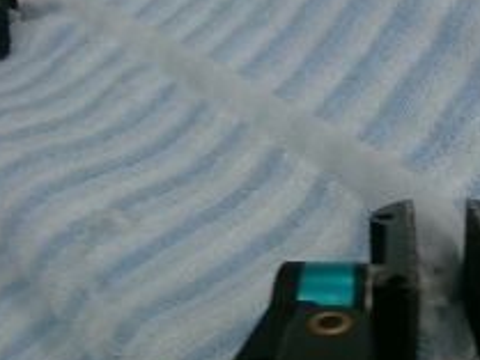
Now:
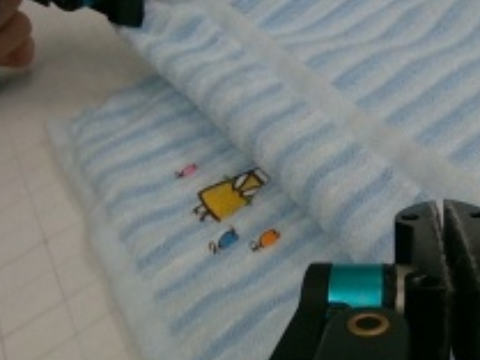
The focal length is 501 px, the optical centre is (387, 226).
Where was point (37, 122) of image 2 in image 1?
out of view
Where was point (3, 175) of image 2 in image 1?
out of view
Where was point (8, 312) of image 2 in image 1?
out of view
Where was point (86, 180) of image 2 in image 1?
out of view
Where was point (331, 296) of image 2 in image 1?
on the gripper
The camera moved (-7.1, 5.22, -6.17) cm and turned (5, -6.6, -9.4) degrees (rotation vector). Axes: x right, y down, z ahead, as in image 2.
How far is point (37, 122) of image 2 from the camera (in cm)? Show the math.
In image 1: out of view, so can't triangulate
Depth by eye ≈ 27.4 cm
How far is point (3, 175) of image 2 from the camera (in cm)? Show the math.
In image 1: out of view, so can't triangulate
Depth by eye ≈ 24.7 cm
